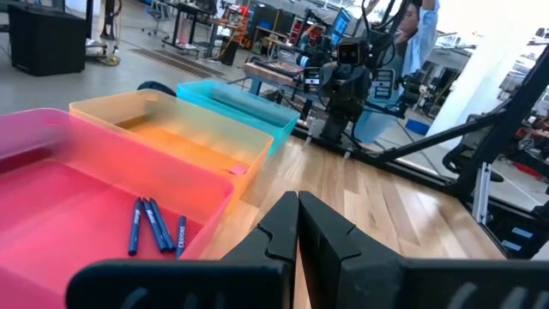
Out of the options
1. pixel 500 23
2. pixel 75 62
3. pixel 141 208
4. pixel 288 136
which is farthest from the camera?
pixel 500 23

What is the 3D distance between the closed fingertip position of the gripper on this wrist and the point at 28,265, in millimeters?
257

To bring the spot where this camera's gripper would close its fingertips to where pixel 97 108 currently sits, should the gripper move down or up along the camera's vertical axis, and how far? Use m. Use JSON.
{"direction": "up", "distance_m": 0.090}

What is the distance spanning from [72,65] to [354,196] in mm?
3480

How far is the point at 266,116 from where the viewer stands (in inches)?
29.41

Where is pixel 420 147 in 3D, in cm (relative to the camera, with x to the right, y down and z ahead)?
(35.4, -2.4, 67.8)

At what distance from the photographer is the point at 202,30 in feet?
16.532

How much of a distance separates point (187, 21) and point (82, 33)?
235.8 centimetres

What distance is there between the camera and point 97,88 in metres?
2.769

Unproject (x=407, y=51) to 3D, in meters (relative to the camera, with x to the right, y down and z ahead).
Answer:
(0.274, -0.220, 0.576)

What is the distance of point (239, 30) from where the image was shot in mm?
4663

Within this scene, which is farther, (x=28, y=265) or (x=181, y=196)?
(x=181, y=196)

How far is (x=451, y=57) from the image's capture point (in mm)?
4248

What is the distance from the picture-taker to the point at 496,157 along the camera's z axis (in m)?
0.652

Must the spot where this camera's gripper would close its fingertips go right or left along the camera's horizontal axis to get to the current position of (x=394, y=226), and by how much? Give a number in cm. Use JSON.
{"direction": "right", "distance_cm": 19.4}

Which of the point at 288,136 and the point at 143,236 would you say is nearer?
the point at 143,236

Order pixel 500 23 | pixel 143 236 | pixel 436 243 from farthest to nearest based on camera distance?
pixel 500 23 > pixel 436 243 > pixel 143 236

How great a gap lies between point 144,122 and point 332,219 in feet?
1.704

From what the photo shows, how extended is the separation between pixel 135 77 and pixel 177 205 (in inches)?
143.62

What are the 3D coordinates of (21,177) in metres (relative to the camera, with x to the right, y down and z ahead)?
(-0.285, 0.022, 0.308)

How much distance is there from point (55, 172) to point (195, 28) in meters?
5.275

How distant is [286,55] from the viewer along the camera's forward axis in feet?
7.739

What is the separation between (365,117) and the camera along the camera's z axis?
0.689 meters

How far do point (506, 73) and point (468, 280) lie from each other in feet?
17.559

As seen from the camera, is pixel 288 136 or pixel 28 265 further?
pixel 288 136

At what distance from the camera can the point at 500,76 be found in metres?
4.036

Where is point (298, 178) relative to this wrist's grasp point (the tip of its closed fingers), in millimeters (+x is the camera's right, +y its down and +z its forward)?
(31, 22, 417)
